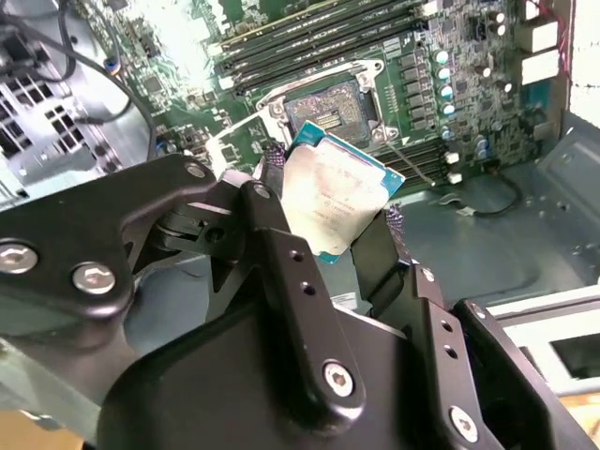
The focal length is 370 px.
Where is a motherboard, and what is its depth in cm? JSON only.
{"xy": [411, 80], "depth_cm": 28.1}
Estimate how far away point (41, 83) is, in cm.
29.2
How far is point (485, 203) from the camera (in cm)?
29.7
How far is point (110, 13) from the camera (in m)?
0.262
